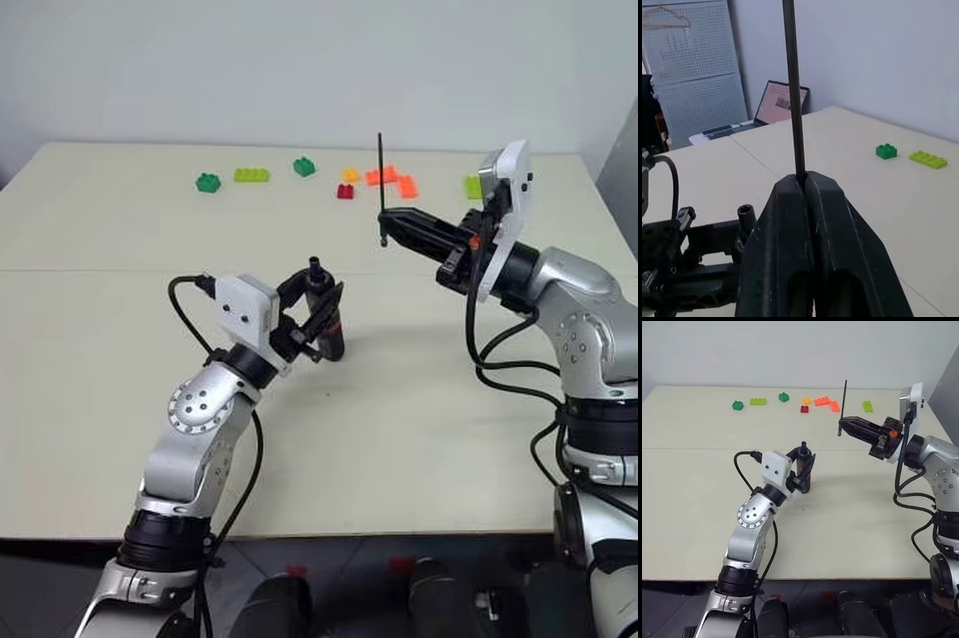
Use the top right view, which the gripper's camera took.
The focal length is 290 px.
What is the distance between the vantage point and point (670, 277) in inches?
7.24

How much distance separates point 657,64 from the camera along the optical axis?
1.357m

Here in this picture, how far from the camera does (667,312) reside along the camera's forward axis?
0.179 metres

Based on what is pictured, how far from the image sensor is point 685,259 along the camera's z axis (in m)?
0.221

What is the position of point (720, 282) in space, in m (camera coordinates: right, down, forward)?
(-0.049, 0.075, 0.170)

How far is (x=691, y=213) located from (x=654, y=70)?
1381 mm

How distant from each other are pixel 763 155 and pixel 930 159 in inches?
14.23

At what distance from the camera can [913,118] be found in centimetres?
75.9

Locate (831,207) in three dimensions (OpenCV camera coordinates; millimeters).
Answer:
(8, 12, 72)

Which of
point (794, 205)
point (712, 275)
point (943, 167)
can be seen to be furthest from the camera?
point (943, 167)

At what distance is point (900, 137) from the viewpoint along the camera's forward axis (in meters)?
0.726

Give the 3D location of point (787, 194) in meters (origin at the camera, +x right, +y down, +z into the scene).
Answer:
(-0.003, 0.009, 0.077)

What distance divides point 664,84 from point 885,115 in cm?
112.0

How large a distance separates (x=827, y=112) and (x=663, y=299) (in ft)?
2.719

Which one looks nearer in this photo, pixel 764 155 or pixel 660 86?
pixel 764 155

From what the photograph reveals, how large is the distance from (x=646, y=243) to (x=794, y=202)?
168 mm

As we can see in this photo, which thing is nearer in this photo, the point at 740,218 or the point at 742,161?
the point at 740,218

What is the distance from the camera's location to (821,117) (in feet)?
2.981

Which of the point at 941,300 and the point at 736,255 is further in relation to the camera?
the point at 941,300

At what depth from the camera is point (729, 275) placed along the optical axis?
0.173 metres

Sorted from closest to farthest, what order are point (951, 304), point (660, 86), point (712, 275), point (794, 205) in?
point (794, 205)
point (712, 275)
point (951, 304)
point (660, 86)

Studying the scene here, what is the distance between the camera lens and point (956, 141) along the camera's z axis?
682 mm

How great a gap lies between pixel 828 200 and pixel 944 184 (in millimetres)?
515
